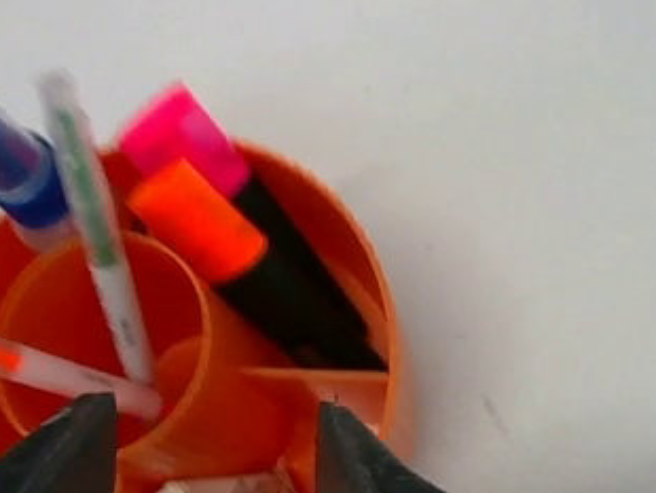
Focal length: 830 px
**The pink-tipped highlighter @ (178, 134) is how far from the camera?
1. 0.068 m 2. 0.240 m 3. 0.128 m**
2.

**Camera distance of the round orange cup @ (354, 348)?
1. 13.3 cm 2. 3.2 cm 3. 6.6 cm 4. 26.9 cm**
4.

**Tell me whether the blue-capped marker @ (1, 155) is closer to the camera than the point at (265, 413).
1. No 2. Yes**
2.

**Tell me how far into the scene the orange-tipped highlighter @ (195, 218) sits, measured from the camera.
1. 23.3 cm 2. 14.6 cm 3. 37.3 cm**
1.

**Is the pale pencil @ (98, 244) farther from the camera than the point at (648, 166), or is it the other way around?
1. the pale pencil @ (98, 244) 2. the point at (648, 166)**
2.

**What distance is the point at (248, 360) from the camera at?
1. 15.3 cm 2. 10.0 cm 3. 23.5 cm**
3.

